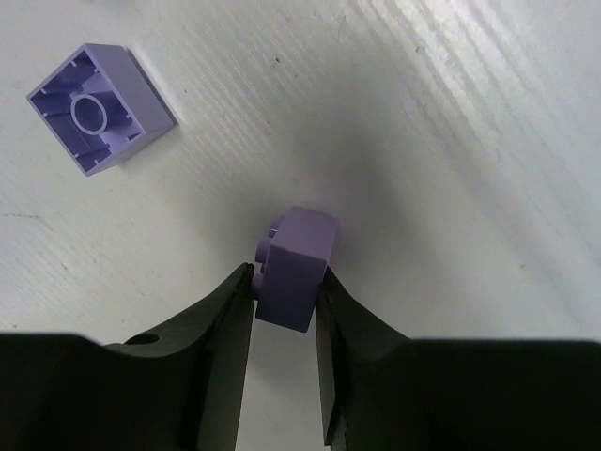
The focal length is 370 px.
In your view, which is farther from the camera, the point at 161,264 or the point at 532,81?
the point at 161,264

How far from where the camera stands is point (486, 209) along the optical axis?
0.133 metres

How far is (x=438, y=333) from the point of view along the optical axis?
15.9 cm

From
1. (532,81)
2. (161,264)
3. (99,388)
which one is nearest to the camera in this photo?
(99,388)

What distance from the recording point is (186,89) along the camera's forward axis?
135 millimetres

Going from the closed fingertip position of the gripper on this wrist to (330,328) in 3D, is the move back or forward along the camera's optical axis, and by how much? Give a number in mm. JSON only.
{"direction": "back", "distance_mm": 63}

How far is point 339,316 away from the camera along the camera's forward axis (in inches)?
3.59

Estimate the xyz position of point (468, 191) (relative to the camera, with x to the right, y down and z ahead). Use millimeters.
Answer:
(60, -14, 132)

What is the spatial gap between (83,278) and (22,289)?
42 mm

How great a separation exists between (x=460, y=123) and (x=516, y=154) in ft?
0.072

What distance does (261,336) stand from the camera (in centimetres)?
17.7

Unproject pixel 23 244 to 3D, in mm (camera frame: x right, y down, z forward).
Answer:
(-138, 7, 181)

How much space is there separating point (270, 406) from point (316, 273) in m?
0.113

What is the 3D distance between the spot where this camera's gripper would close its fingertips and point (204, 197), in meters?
0.045

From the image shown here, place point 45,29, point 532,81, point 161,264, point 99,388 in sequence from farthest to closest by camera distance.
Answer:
point 161,264 → point 45,29 → point 532,81 → point 99,388

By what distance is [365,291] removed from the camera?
15.6 cm

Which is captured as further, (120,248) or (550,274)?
(120,248)

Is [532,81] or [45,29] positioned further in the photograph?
[45,29]

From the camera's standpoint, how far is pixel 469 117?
0.122 meters

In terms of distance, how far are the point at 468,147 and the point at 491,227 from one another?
32 mm

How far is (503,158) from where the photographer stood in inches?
4.93

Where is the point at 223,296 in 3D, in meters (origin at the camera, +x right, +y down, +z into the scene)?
(-0.022, 0.019, 0.105)

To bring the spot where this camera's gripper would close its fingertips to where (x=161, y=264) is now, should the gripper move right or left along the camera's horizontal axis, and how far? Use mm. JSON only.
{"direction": "left", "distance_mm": 58}

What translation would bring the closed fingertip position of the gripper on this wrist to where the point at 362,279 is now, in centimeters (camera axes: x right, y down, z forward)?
(3.2, 0.4, 0.5)

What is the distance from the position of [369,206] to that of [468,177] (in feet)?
0.119

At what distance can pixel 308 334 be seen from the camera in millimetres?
171

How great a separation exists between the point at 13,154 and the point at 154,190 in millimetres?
67
